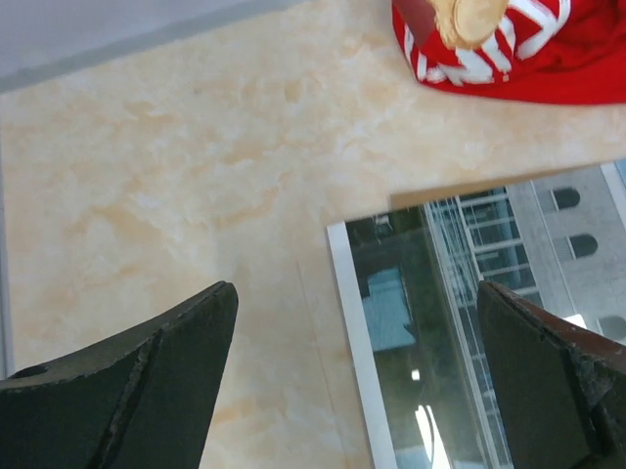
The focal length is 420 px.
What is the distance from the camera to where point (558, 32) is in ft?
0.960

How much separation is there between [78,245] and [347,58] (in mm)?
271

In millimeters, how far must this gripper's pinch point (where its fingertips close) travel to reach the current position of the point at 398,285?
161

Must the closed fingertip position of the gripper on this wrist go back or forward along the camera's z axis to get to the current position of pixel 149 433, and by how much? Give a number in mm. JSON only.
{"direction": "back", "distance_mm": 60}

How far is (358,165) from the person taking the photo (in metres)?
0.335

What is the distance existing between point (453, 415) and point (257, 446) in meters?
0.134

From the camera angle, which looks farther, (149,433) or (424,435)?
(424,435)

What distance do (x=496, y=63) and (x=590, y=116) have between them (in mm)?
94

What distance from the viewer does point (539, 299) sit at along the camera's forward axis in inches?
11.09

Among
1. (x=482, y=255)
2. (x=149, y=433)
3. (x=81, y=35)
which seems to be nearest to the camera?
(x=149, y=433)

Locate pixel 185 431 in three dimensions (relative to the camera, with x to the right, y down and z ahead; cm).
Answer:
(-3.1, 4.8, 10.7)

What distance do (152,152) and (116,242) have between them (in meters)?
0.080

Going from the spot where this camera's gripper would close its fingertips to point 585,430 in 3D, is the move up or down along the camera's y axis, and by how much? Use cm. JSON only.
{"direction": "down", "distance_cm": 1.7}

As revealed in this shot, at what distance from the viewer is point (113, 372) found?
0.249 feet

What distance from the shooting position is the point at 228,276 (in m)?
0.328

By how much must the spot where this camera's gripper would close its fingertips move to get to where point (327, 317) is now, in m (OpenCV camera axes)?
(-0.004, 0.040, 0.158)

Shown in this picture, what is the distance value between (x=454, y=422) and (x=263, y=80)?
1.013 feet

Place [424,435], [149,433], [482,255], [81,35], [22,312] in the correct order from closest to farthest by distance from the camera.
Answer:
[149,433] < [424,435] < [482,255] < [22,312] < [81,35]

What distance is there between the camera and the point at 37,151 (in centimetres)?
39.0

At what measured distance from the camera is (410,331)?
0.292 m

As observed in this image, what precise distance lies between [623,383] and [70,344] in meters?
0.362

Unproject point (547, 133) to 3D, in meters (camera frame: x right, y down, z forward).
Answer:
(0.185, -0.080, 0.315)

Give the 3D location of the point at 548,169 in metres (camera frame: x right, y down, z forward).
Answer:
(0.181, -0.050, 0.307)

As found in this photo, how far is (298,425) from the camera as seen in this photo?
29.0cm

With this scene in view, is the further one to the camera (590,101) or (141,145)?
(141,145)

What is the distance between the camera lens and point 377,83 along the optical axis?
352 millimetres
